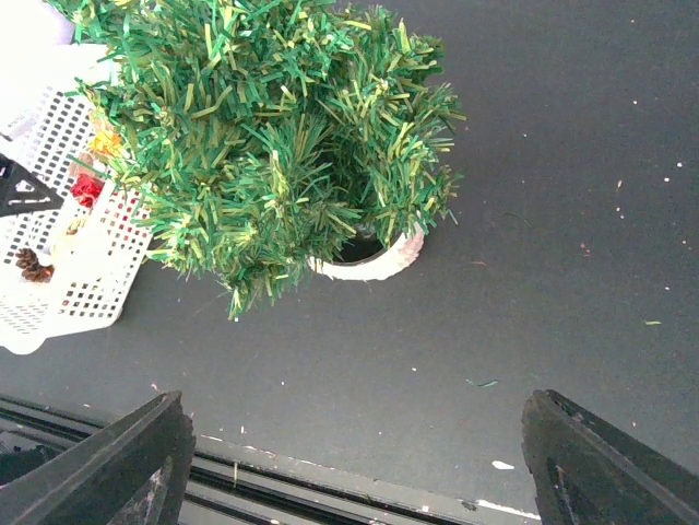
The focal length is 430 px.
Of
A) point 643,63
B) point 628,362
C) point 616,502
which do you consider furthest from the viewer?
point 643,63

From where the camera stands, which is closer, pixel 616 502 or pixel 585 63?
pixel 616 502

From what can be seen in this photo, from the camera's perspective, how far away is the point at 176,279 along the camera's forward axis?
0.507 meters

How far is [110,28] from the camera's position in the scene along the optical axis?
14.9cm

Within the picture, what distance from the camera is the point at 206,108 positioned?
17.2 centimetres

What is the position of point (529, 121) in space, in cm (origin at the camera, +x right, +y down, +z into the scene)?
(16.2, -12.5, 37.4)

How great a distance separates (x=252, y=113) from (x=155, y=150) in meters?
0.048

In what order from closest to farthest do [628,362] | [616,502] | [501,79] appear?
[616,502] < [628,362] < [501,79]

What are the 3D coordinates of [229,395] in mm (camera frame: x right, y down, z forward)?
(-118, 134, 436)

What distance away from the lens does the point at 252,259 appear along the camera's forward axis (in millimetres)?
271

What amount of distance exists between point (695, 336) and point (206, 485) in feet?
1.418

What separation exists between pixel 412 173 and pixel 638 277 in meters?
0.226

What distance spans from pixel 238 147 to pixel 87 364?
1.526ft

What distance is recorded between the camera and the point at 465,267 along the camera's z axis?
36.6 centimetres

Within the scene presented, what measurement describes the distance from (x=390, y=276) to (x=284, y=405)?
15.9cm

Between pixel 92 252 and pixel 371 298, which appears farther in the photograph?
pixel 92 252

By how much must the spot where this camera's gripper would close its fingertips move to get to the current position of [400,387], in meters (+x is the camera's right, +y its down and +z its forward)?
(0.044, 0.072, 0.269)

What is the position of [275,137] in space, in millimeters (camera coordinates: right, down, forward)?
(-27, -48, 164)

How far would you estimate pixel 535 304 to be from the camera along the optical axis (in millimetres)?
336

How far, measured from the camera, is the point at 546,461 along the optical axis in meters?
0.083

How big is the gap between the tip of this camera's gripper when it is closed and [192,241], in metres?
0.128

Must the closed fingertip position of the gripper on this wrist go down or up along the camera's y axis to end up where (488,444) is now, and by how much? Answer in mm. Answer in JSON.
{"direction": "down", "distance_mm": 105}

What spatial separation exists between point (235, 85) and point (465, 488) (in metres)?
0.318

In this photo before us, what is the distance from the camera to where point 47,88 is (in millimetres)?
578

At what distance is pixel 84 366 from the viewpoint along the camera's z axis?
538 mm

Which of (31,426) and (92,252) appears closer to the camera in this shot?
(92,252)

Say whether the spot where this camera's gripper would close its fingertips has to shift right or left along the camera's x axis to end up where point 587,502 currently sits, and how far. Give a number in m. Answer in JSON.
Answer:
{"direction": "right", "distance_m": 0.041}
